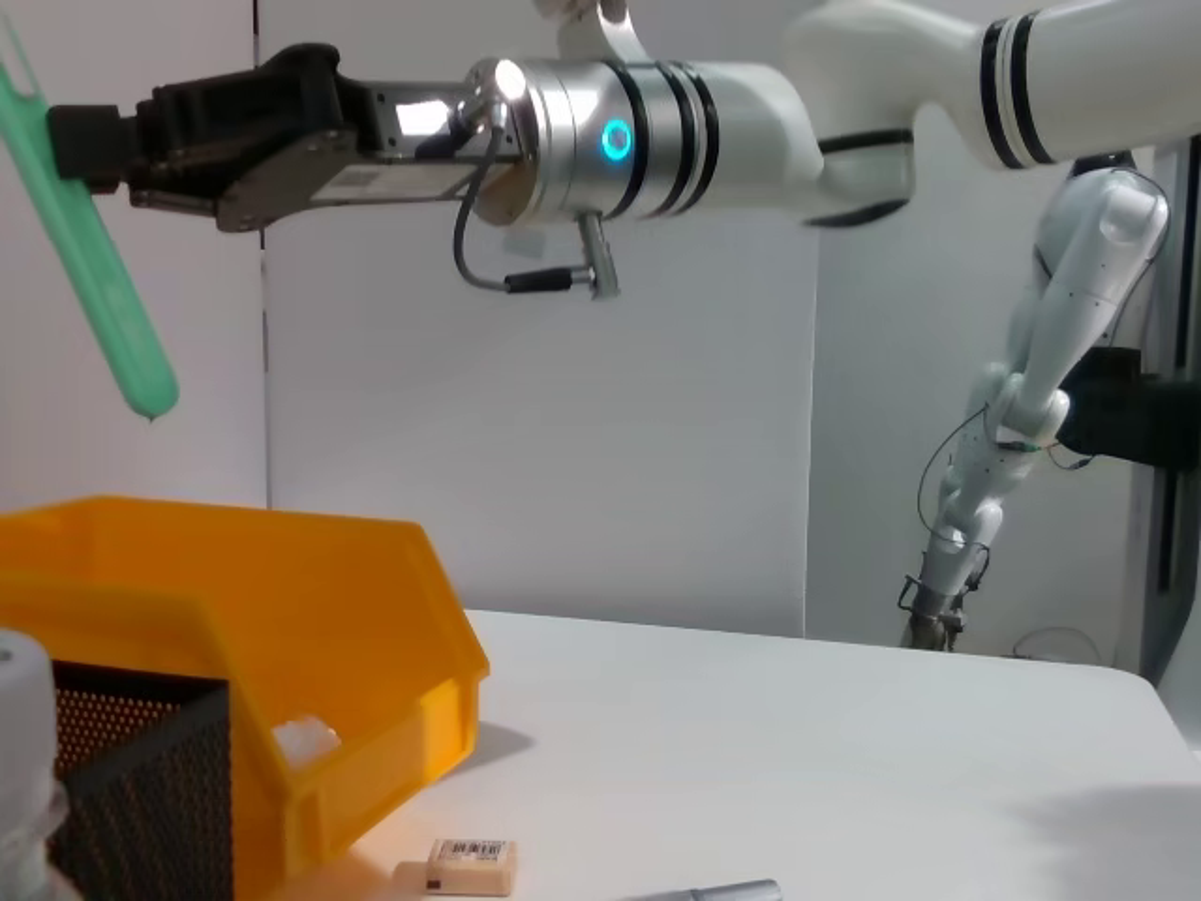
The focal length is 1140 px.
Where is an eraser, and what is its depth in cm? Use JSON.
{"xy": [473, 868], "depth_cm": 42.0}
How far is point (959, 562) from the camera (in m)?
1.918
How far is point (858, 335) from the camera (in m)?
2.660
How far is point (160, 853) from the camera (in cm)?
30.1
